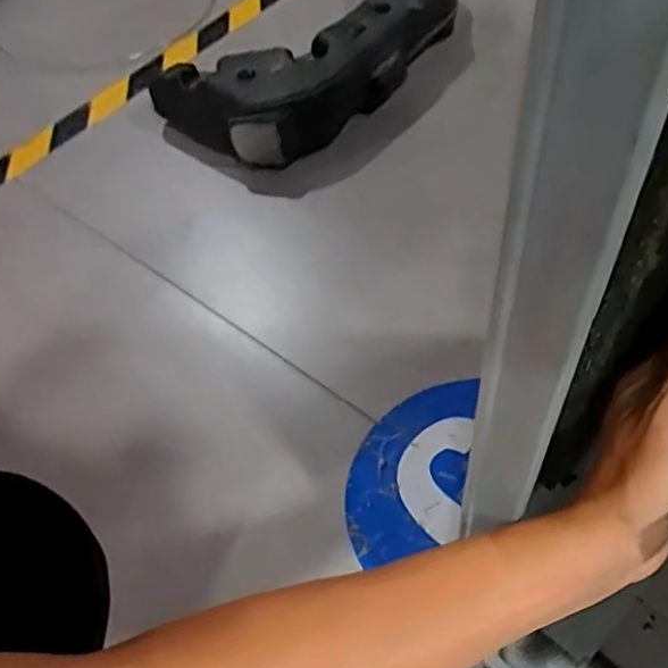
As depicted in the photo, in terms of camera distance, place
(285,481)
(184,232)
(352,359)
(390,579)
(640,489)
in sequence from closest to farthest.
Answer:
(640,489) < (390,579) < (285,481) < (352,359) < (184,232)

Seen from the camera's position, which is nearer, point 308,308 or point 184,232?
point 308,308

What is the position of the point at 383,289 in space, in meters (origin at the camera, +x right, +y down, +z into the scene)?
(0.065, -0.049, 0.848)

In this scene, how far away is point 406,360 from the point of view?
78.1 centimetres

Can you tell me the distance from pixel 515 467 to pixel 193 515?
19.59 inches

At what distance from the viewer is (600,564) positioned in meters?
0.25

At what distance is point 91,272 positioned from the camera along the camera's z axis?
92.6cm

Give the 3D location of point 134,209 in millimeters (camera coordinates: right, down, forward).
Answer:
(-257, -153, 977)

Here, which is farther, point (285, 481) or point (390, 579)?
point (285, 481)

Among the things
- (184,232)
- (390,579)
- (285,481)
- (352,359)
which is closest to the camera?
(390,579)

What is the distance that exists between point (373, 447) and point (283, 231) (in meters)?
0.35

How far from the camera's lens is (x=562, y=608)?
0.26 metres

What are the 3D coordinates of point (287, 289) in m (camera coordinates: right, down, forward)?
(-0.052, -0.048, 0.874)

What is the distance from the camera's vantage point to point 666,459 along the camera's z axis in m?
0.24

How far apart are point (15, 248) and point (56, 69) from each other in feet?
1.05

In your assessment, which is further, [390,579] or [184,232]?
[184,232]

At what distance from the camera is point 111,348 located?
2.597 feet

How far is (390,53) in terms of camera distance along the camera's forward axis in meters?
1.00

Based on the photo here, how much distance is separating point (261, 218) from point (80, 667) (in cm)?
74.7

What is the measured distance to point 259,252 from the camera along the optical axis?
917 mm

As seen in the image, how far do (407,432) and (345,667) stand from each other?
45.8cm

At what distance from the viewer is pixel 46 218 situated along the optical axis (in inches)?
38.42

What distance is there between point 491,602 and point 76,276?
0.79 meters
